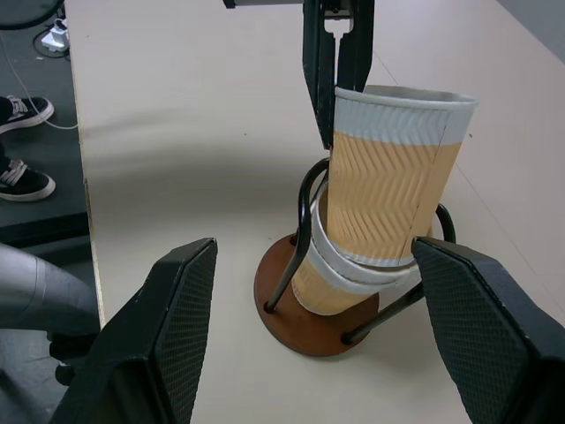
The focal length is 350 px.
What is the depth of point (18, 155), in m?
1.083
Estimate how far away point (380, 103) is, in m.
0.139
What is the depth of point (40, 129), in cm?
115.2
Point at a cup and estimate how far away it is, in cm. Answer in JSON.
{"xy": [399, 136], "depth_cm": 14.3}
